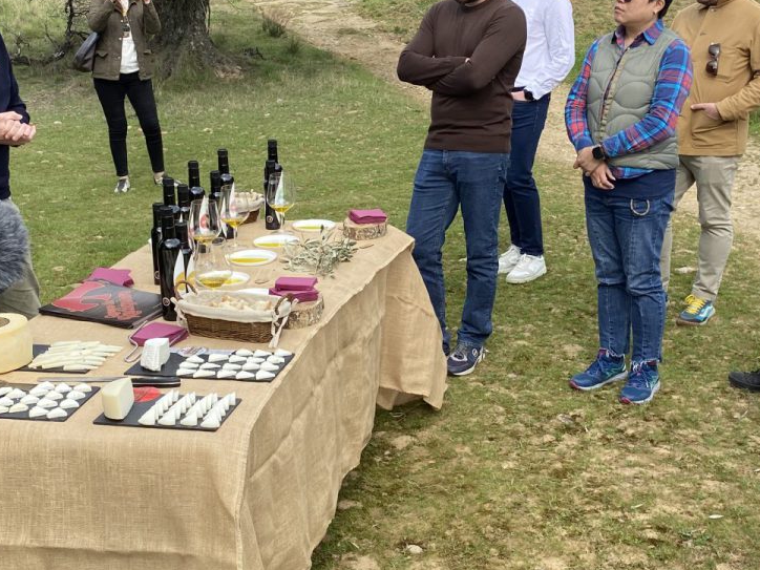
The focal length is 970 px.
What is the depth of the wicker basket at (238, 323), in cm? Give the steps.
Opposite edges: (180, 310), (289, 310)
Physical span ≈ 35.9 cm
Apparent span = 289 − 180 = 109 px
Distance from the camera = focal length × physical span / apparent span = 970 × 35.9 / 109 = 319.5 cm
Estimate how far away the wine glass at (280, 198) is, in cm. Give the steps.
Opposite edges: (273, 176), (283, 224)
Physical span ≈ 22.8 cm
Apparent span = √((283 − 273)² + (224 − 176)²) = 49 px
Distance from the camera = focal length × physical span / apparent span = 970 × 22.8 / 49 = 451.3 cm
